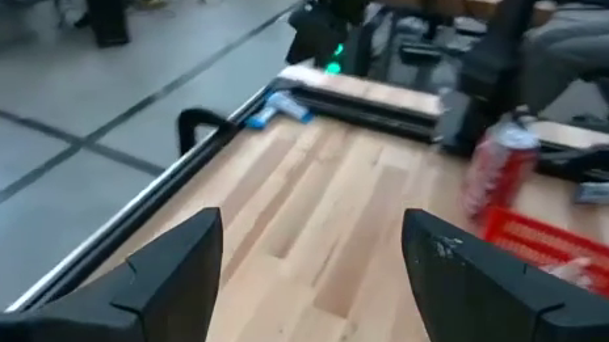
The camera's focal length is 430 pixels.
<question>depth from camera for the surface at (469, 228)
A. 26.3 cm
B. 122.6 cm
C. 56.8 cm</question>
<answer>C</answer>
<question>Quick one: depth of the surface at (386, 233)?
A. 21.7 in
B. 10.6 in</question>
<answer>A</answer>
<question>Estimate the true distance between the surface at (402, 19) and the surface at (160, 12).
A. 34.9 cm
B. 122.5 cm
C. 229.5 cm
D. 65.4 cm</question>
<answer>C</answer>
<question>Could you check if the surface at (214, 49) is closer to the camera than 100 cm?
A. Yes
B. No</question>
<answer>B</answer>
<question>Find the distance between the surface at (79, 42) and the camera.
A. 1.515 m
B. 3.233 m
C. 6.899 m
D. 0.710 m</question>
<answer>B</answer>
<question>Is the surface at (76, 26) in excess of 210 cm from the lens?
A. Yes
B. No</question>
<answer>A</answer>
